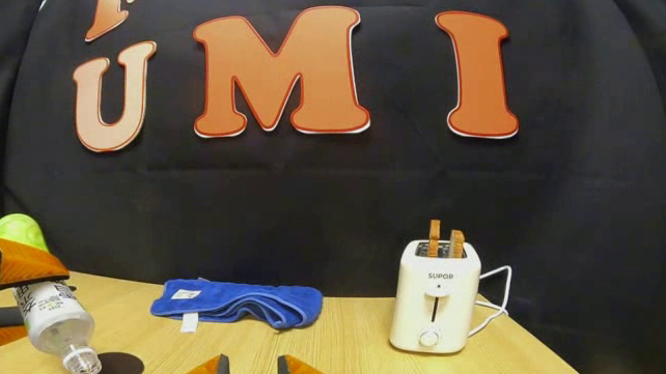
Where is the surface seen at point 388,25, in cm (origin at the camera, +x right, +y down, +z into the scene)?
(13.1, -36.3, 58.4)

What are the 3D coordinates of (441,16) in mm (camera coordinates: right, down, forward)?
(245, -390, 563)

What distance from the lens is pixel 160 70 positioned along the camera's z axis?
65.1 centimetres

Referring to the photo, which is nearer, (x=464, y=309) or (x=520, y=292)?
(x=464, y=309)

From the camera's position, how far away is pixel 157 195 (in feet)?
2.160

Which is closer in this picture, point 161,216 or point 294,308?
point 294,308

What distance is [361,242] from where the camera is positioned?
62.5 centimetres

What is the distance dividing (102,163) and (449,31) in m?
0.863

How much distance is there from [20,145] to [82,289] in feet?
2.013

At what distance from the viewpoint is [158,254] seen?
66.9 cm

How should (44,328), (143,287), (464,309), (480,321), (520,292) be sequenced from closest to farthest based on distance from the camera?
1. (44,328)
2. (464,309)
3. (480,321)
4. (520,292)
5. (143,287)

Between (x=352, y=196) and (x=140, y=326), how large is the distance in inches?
18.83

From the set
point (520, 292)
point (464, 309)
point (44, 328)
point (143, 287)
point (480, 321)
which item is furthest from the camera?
point (143, 287)

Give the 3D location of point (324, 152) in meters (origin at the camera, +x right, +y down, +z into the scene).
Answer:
(-0.015, -0.072, 0.613)

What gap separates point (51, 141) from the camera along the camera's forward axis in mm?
685

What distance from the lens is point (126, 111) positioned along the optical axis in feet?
2.165

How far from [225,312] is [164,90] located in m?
0.561

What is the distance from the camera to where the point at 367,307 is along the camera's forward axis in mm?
611

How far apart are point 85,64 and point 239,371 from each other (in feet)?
3.120

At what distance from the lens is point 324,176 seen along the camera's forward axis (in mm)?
617

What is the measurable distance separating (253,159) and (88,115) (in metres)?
0.501

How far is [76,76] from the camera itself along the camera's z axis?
68.2 cm
